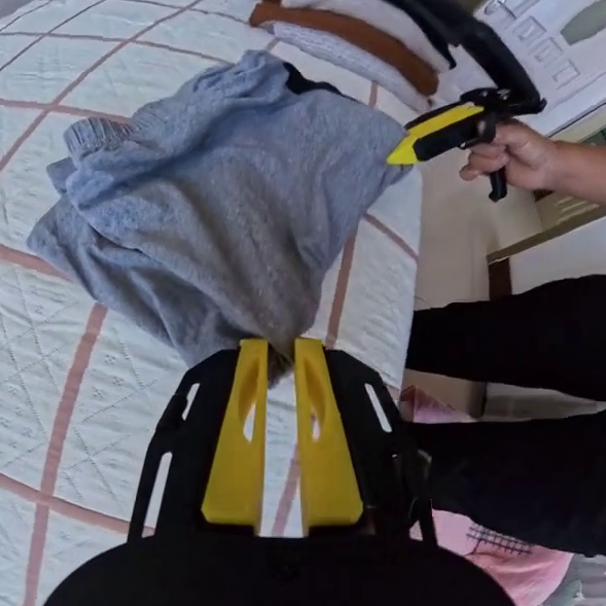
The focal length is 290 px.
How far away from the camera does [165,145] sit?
0.193 meters

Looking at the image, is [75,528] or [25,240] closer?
[75,528]

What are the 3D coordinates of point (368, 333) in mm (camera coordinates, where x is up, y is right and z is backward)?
(-29, 64, -275)

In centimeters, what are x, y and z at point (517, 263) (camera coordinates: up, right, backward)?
(24.0, 112.3, -130.0)

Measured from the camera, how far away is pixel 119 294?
17.1 centimetres

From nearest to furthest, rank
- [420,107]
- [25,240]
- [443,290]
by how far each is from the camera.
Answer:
[25,240]
[420,107]
[443,290]

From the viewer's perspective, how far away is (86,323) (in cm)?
16.9

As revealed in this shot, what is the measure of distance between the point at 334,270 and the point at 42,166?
0.984ft

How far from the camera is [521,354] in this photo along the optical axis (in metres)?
0.347

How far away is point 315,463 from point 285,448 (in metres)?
0.156

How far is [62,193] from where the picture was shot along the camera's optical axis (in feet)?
0.591

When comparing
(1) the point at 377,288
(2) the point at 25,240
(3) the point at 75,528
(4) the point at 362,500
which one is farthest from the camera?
(1) the point at 377,288

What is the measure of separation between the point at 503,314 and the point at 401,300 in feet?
0.687

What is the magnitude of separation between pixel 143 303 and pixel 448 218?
62.58 inches

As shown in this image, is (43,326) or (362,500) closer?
(362,500)

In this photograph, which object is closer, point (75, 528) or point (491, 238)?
point (75, 528)

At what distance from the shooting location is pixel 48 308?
0.522 feet

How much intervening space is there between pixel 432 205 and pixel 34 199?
61.59 inches

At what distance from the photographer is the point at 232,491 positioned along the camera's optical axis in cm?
5.9

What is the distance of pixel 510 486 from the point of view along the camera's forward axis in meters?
0.242

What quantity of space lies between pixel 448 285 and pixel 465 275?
0.195 meters

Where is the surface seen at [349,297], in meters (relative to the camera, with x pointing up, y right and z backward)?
(0.005, 0.044, -0.275)

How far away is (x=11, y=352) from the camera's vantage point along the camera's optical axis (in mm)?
138
